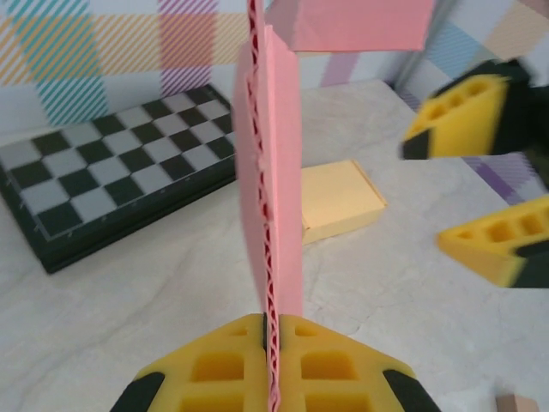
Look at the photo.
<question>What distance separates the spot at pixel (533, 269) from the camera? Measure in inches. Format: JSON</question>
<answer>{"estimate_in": 5.9}</answer>
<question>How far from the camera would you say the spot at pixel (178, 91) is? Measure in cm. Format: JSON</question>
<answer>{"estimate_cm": 58.2}</answer>
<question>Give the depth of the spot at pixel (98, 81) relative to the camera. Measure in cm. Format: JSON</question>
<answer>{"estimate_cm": 49.8}</answer>
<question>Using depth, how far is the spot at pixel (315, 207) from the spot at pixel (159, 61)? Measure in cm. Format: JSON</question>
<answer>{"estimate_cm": 33.1}</answer>
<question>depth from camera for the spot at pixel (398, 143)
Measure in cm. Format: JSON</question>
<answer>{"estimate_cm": 69.4}</answer>
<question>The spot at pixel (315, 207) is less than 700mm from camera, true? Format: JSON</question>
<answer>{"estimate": true}</answer>
